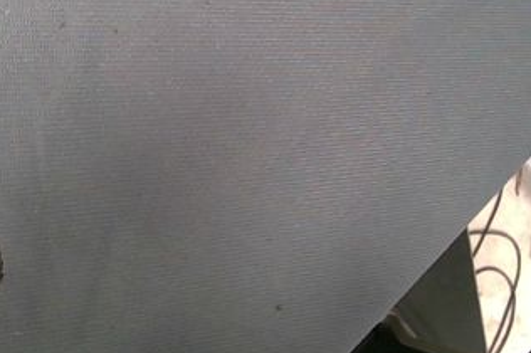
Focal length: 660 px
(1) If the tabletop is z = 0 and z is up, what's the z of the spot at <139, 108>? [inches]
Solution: 0.0 inches.
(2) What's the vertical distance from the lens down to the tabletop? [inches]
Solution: 6.5 inches.
